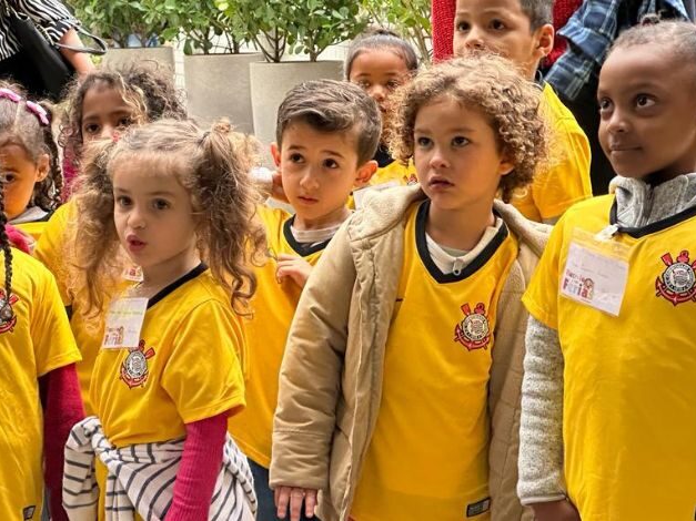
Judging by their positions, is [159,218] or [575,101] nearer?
[159,218]

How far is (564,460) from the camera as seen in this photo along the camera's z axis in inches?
75.3

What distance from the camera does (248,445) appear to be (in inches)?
101

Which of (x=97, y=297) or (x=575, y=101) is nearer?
(x=97, y=297)

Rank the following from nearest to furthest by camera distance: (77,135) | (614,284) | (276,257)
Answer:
(614,284), (276,257), (77,135)

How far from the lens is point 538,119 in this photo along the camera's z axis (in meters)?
2.24

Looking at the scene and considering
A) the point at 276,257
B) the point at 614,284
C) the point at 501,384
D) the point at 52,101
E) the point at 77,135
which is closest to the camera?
the point at 614,284

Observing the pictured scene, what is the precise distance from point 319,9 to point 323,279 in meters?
3.70

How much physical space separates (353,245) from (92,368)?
2.35 feet

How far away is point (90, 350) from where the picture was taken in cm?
247

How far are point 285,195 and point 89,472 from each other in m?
0.84

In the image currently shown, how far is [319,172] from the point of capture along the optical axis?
2.53m

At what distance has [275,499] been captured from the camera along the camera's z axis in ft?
7.23

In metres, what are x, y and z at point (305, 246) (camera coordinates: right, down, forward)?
(-0.10, -0.03, 2.55)

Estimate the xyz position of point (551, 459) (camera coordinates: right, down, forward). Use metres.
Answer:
(0.35, 0.34, 1.92)

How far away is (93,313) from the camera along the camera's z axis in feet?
7.73

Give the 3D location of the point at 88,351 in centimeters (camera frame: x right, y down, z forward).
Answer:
(-58, 20, 247)

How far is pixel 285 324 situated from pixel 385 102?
2.84 ft

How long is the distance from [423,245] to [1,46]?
2.18m

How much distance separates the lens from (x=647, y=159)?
1.78 metres

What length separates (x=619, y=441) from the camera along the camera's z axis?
1.77 metres

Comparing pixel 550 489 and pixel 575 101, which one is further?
pixel 575 101

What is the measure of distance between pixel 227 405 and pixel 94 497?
37cm
